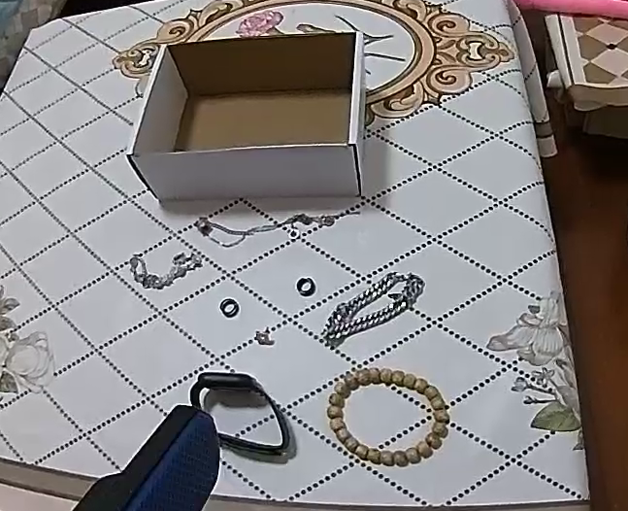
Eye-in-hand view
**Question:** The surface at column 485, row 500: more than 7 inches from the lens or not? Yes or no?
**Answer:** yes

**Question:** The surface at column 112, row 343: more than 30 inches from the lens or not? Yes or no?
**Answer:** no

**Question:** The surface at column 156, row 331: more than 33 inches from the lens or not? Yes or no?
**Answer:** no

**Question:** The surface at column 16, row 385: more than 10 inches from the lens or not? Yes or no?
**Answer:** yes

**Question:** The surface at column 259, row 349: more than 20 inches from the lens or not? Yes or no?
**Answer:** no

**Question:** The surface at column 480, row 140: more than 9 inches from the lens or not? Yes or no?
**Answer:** yes

